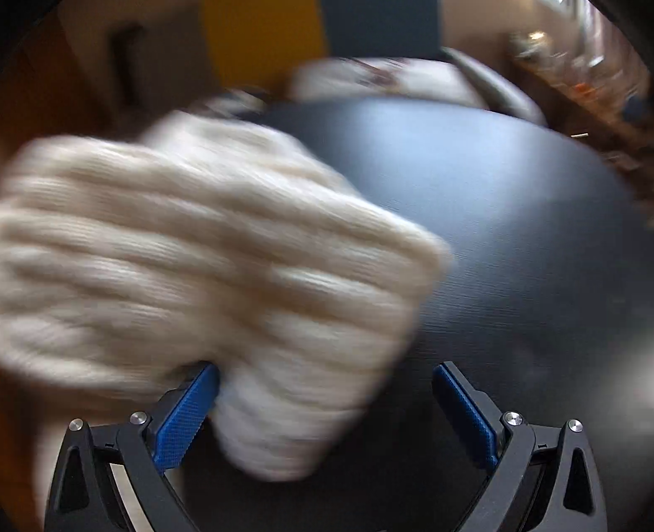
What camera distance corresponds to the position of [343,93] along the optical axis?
1.747 feet

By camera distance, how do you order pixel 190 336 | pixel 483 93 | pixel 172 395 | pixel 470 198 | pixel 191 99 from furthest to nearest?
pixel 191 99
pixel 483 93
pixel 470 198
pixel 190 336
pixel 172 395

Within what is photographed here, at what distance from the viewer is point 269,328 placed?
0.368 feet

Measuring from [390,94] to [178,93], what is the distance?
77.1 cm

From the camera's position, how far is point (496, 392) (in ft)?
0.35

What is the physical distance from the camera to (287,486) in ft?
0.33

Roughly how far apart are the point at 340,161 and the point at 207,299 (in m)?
0.16

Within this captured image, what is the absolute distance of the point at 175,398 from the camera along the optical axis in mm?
78

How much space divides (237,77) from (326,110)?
678mm

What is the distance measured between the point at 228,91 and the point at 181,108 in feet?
0.56

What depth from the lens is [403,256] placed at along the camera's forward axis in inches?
4.53

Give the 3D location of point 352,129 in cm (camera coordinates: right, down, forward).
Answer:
(2.7, -14.5, 24.6)

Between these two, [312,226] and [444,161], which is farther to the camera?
[444,161]

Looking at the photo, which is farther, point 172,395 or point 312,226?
point 312,226

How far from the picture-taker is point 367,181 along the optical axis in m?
0.20

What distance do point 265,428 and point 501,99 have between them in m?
0.64

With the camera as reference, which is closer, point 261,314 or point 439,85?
point 261,314

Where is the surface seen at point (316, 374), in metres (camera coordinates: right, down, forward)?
(-0.004, 0.048, 0.108)

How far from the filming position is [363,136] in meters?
0.23

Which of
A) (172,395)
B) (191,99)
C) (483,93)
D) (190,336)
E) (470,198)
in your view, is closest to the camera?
(172,395)

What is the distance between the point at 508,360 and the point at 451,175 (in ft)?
0.51

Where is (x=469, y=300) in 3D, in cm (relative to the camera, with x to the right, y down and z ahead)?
(8.7, 2.0, 13.9)

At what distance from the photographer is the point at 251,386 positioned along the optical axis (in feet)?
0.36
